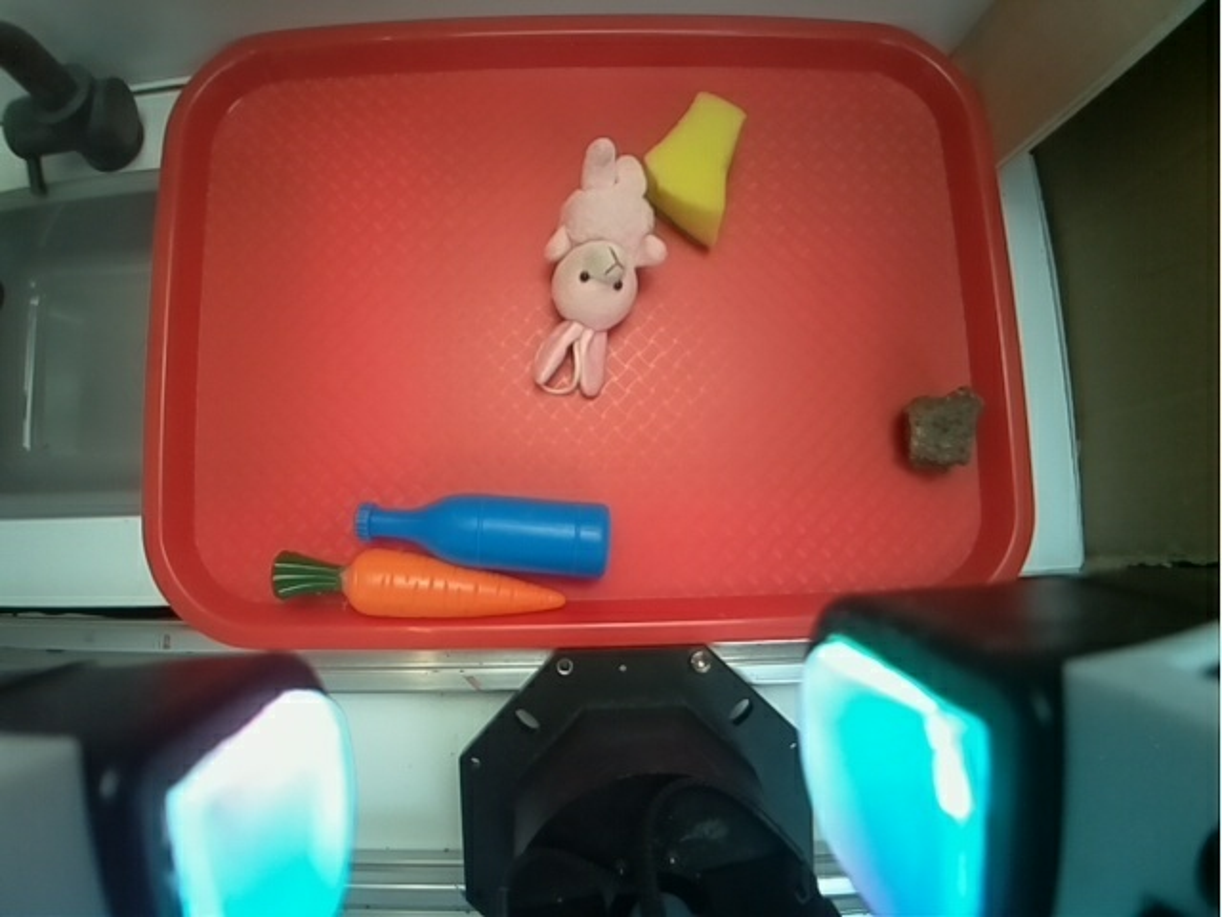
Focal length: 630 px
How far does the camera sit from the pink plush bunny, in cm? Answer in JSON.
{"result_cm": 27.4}

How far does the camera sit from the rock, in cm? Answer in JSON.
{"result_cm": 27.4}

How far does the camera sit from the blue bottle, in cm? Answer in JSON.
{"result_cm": 26.8}

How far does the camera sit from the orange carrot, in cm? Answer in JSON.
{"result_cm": 27.1}

